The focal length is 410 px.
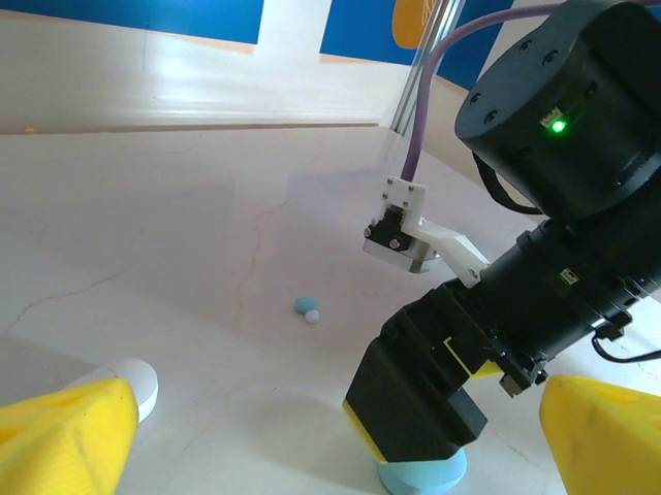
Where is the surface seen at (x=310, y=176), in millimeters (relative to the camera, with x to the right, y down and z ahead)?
(-31, -104, 604)

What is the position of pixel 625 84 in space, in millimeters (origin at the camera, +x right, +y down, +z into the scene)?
(103, -57, 141)

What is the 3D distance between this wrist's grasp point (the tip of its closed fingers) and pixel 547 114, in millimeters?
122

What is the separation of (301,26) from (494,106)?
60.1 centimetres

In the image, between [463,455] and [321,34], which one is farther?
[321,34]

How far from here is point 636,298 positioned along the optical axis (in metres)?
0.176

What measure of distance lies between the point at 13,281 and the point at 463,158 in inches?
30.50

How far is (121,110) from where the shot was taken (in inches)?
22.73

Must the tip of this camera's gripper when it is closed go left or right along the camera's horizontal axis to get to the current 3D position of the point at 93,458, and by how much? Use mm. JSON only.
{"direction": "left", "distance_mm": 48}

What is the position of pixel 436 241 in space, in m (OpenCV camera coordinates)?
(0.058, -0.003, 0.225)

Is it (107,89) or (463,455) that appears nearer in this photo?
(463,455)

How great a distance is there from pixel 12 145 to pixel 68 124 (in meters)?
0.095

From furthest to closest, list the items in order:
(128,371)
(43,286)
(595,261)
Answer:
(43,286) > (128,371) > (595,261)

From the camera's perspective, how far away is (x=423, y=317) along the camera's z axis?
196 millimetres

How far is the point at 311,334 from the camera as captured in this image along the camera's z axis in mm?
358

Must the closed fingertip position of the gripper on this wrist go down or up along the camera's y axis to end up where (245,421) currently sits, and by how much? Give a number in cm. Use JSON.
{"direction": "down", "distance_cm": 8.5}

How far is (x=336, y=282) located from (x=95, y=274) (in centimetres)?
22.2

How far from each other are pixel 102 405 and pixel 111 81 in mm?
589

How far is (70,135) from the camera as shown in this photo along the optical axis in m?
0.517

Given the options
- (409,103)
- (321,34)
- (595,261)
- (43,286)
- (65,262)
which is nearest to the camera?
(595,261)

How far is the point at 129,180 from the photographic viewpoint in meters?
0.471

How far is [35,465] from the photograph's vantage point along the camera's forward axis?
65 millimetres

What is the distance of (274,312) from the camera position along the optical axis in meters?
0.367

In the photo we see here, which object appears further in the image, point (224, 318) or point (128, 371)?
point (224, 318)

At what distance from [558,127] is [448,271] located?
0.367 m

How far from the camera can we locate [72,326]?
30.1cm

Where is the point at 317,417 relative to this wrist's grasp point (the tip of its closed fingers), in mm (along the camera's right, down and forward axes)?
(-11, 89, 202)
